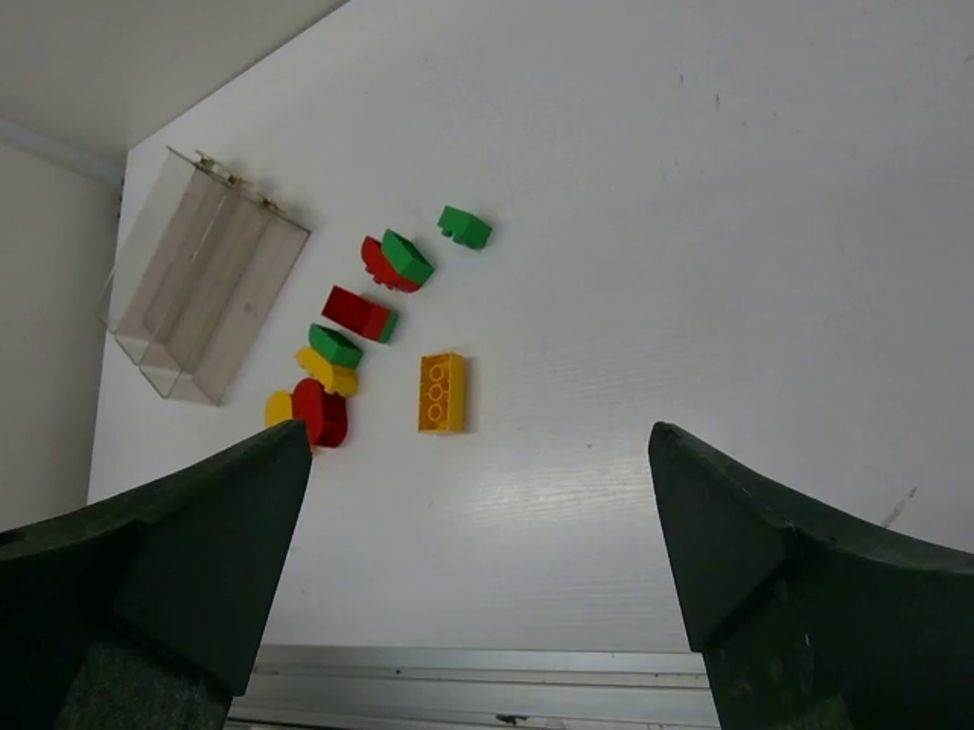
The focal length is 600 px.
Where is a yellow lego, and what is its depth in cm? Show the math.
Pixel: (442, 371)
Endpoints: (442, 353), (442, 432)
Apparent size = 432 - 353 = 79 px
Real size ~ 6.5 cm
Distance from the camera = focal length * real size / apparent size = 600 * 6.5 / 79 = 49.4 cm
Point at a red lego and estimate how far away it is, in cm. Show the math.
Pixel: (384, 272)
Endpoints: (362, 245), (407, 292)
Apparent size = sqrt((407 - 362)**2 + (292 - 245)**2) = 65 px
Real size ~ 6.1 cm
Distance from the camera = focal length * real size / apparent size = 600 * 6.1 / 65 = 56.3 cm
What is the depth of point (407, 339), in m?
0.537
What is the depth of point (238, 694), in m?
0.112
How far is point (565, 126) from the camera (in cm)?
49.4
